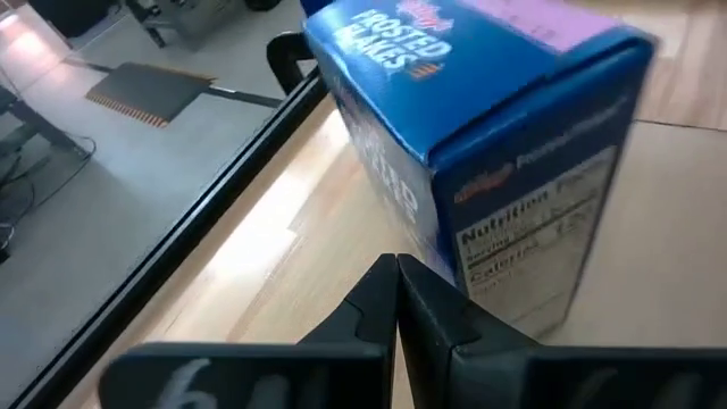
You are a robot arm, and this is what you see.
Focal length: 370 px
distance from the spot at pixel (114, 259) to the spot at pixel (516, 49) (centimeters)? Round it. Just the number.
210
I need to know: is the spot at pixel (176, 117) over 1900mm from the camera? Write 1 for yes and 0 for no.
1
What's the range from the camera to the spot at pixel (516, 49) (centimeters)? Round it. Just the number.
7
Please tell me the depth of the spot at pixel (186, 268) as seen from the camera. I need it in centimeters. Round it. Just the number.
30
